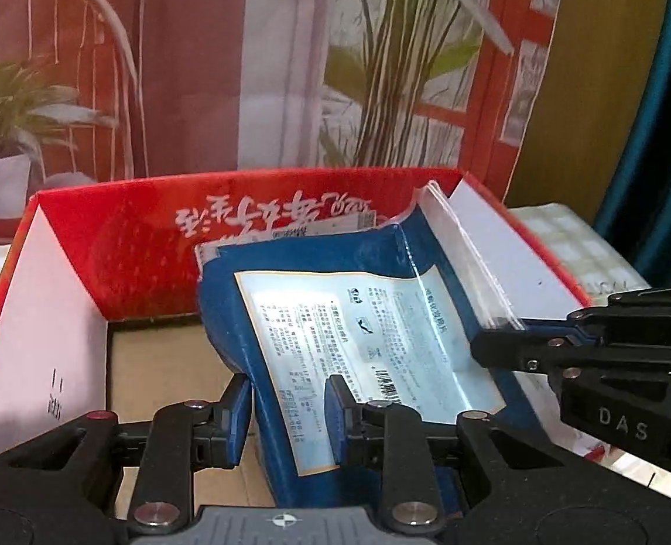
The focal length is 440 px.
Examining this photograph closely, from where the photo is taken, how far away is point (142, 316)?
0.30m

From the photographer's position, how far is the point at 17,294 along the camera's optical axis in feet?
0.56

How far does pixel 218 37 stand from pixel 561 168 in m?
0.53

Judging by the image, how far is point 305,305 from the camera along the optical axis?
194 millimetres

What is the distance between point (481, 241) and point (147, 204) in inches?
8.60

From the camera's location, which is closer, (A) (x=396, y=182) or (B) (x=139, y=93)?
(A) (x=396, y=182)

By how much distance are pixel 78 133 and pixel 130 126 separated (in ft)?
0.20

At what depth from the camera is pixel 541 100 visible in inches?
20.87

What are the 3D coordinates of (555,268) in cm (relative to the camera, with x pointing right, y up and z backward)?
(13.2, 0.3, -24.2)

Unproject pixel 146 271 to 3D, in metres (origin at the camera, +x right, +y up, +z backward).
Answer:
(-0.124, 0.001, -0.275)

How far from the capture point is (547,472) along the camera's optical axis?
0.07 meters

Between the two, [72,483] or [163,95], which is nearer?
[72,483]

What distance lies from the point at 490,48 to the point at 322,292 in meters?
0.43

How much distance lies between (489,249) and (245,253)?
16.6 cm

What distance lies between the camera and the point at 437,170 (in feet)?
1.02

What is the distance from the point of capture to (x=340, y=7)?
0.40 m

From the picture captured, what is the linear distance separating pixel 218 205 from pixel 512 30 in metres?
0.43

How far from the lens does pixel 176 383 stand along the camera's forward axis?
27.6 cm

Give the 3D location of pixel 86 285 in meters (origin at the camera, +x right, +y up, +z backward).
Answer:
(-0.165, -0.008, -0.264)

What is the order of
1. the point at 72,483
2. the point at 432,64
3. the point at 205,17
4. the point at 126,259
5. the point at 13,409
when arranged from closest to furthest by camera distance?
the point at 72,483 < the point at 13,409 < the point at 126,259 < the point at 205,17 < the point at 432,64

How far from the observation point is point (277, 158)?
49.8 centimetres

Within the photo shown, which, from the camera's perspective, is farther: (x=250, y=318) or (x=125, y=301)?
(x=125, y=301)

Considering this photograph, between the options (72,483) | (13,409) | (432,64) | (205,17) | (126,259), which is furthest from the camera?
(432,64)
